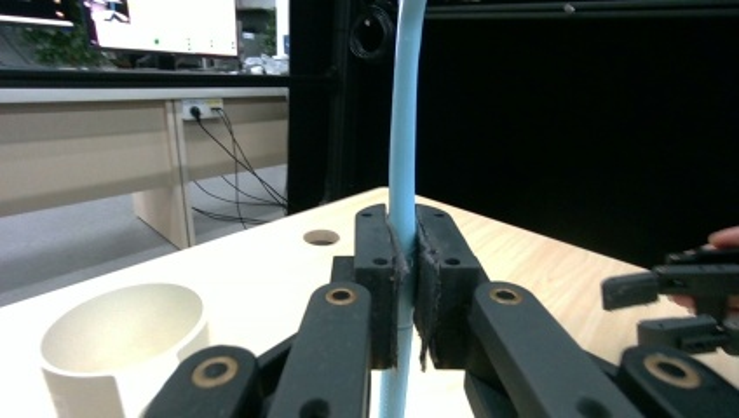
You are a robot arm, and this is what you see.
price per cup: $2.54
- Let me know the depth of pixel 277,166. No need to be exact.
- 6 ft
- Measure pixel 471,377 to pixel 624,293, straight line. No need to be exact.
- 1 ft
- What is the distance between the camera and pixel 624,293? No need to be exact.
- 1 ft
- how about pixel 147,235, is it farther than 7.6 ft from the camera
- no
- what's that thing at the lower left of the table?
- it's an off-white cup with an open top.
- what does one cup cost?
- one cup costs $2.54.
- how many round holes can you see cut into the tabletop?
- there's one round hole in the tabletop.
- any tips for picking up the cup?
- grip its sides gently and keep it upright
